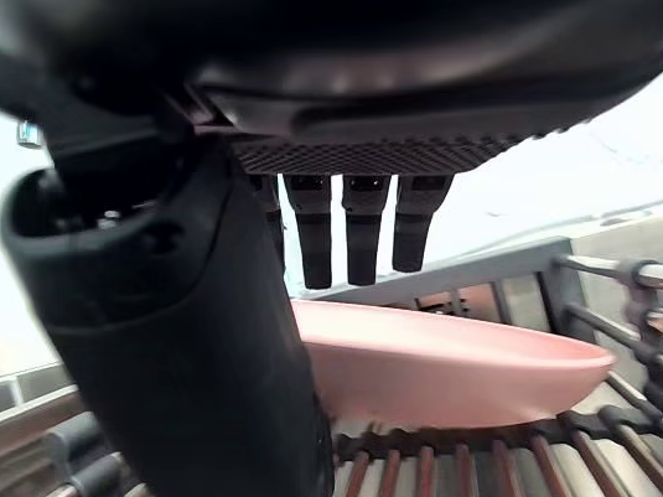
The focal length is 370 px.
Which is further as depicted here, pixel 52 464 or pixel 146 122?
pixel 52 464

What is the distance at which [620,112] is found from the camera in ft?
1.161

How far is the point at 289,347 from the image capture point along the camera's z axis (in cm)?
7.0

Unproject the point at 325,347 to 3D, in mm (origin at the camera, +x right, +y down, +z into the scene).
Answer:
(-2, 29, 109)

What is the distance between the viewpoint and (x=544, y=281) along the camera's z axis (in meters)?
0.235

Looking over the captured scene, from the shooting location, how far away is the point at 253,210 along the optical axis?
6.3 cm

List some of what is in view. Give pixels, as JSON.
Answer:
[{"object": "plate", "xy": [446, 362]}]

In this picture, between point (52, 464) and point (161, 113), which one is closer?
point (161, 113)

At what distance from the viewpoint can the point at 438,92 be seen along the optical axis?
0.168ft

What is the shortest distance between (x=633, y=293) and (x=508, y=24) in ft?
0.611

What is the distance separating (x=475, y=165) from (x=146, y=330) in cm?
7.6

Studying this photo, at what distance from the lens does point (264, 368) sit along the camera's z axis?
0.062 m

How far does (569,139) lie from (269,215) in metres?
0.366

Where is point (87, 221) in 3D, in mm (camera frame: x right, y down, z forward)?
(-33, -4, 49)

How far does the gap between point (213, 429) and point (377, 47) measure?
2.30 inches

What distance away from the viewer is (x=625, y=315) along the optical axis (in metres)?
0.184

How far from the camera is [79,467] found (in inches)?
5.91

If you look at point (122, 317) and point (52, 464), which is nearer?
point (122, 317)
